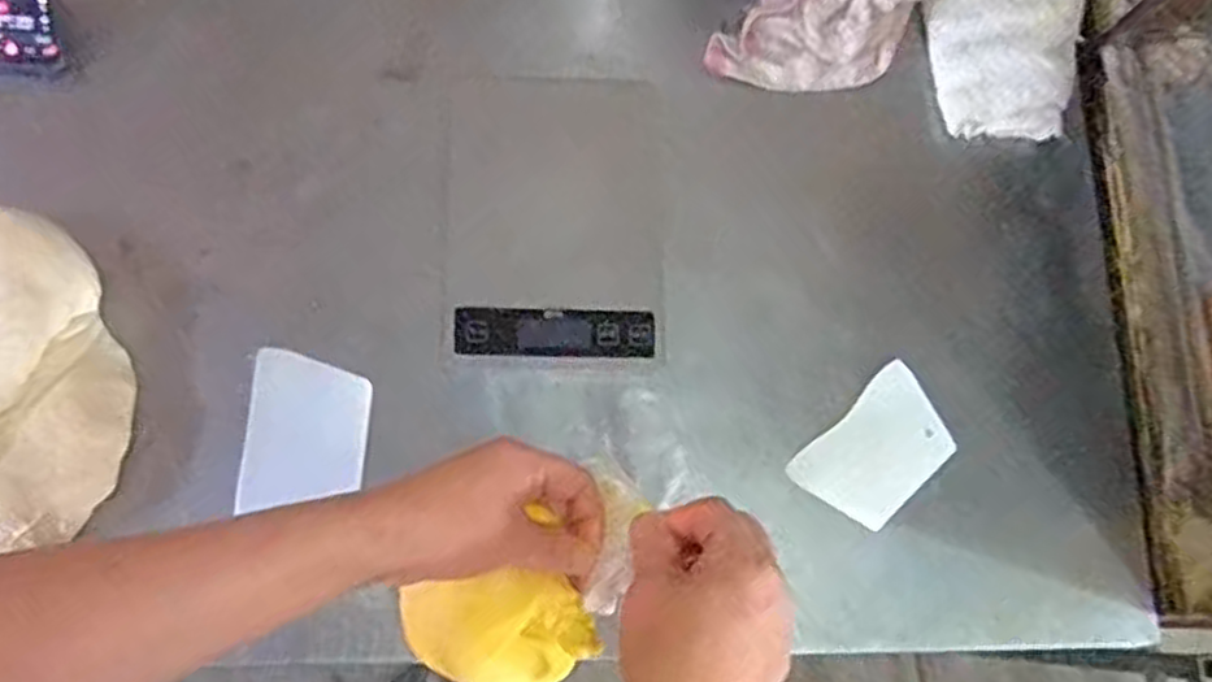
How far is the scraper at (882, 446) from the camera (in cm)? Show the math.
Edge pixels: (916, 377), (803, 491)
Physical size: about 11.7 cm
Size in pixels = sqrt((916 - 803)^2 + (491 - 377)^2) = 161 px
Focal length: about 940 px
Distance = focal length * physical size / size in pixels = 940 * 11.7 / 161 = 68.3 cm
